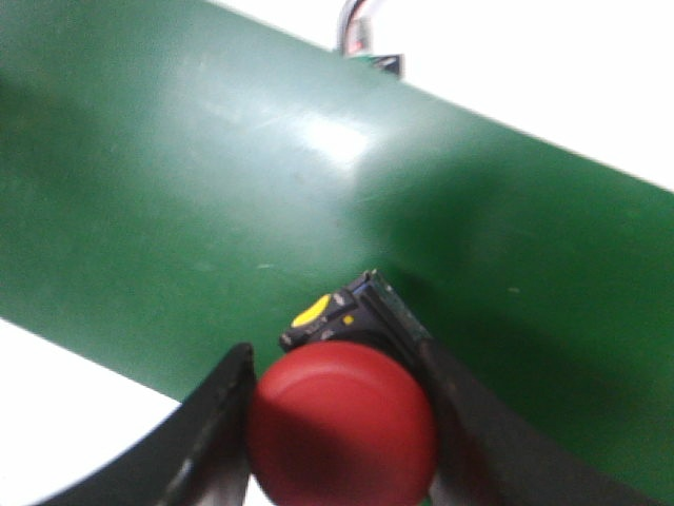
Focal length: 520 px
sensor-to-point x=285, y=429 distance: 0.093 meters
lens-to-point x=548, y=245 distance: 0.188 meters
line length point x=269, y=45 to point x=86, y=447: 0.246 meters
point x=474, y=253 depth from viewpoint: 0.191 meters
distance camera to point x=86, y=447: 0.298 meters
